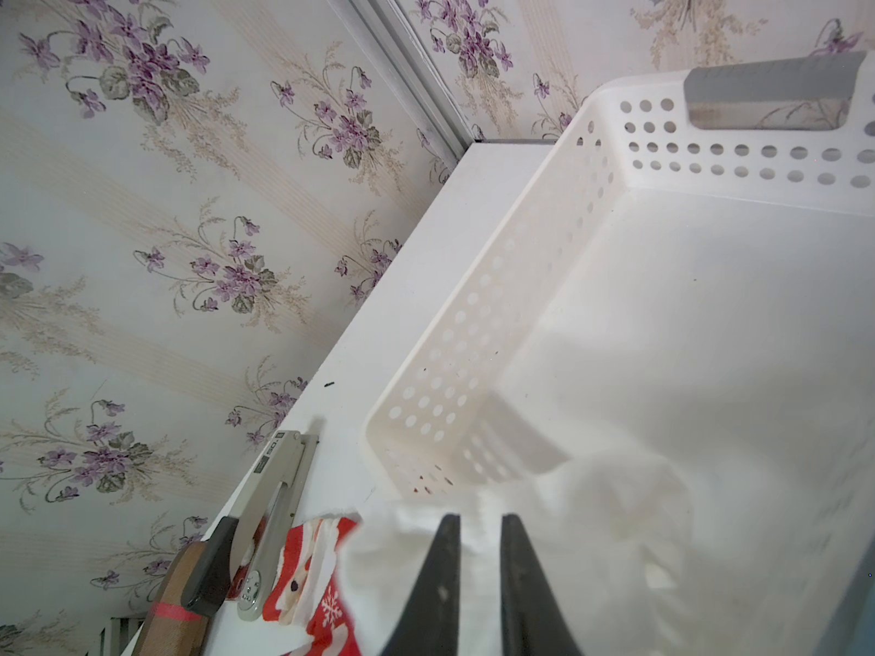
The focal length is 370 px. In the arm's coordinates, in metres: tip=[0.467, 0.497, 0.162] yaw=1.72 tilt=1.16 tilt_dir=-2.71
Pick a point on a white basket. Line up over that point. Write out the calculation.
White basket: pixel (730, 317)
Going straight down, the gripper lands at: (622, 573)
Gap right in the image ~ 0.092 m
Gap up in the image ~ 0.122 m
Image right, in the arm's axes = (cos(yaw), sin(yaw)) = (cos(1.72), sin(1.72)) = (-0.149, 0.989)
Image up, in the arm's axes = (-sin(yaw), cos(yaw)) = (-0.989, -0.149)
Move = gap right * image right + gap up * image up = 0.092 * (-0.149, 0.989) + 0.122 * (-0.989, -0.149) = (-0.134, 0.073) m
New position = tip + move = (0.467, 0.497) + (-0.134, 0.073) = (0.333, 0.570) m
Length of the move = sqrt((-0.134)**2 + 0.073**2) = 0.153 m
Lined up to begin with (within 0.02 m)? 0.153 >= 0.02, so no
